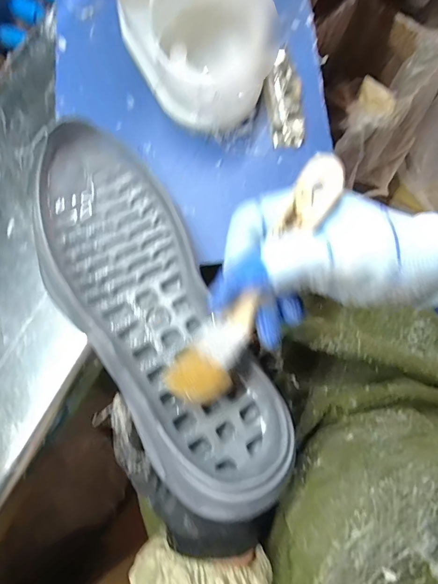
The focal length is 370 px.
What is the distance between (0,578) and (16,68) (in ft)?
2.668

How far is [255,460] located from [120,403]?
10.3 cm

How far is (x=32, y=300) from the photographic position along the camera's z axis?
319 millimetres

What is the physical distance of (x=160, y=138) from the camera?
352 millimetres

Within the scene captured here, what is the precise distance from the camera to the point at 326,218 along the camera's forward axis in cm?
18.9

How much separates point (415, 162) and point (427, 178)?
0.268 ft

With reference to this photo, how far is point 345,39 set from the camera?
86.2cm

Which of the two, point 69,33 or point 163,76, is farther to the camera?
point 69,33

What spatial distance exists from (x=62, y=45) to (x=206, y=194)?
0.222 m

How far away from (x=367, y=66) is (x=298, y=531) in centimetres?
99.9

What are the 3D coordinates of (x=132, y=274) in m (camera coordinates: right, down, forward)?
(-0.071, -0.014, 0.297)

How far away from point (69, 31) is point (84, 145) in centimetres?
16.8

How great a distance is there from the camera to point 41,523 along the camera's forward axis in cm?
73.9

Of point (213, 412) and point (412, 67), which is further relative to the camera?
point (412, 67)

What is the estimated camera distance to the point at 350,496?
27.7cm

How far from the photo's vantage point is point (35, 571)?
2.288ft

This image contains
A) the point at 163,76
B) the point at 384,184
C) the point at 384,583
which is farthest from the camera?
the point at 384,184

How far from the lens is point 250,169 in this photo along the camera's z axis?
13.40 inches

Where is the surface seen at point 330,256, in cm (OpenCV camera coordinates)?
(5.4, -1.7, 17.8)

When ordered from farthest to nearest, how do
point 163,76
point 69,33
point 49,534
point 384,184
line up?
1. point 384,184
2. point 49,534
3. point 69,33
4. point 163,76

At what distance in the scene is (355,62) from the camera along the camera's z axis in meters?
0.892

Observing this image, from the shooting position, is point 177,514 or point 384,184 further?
point 384,184

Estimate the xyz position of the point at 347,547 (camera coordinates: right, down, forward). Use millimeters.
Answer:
(75, 149, 213)
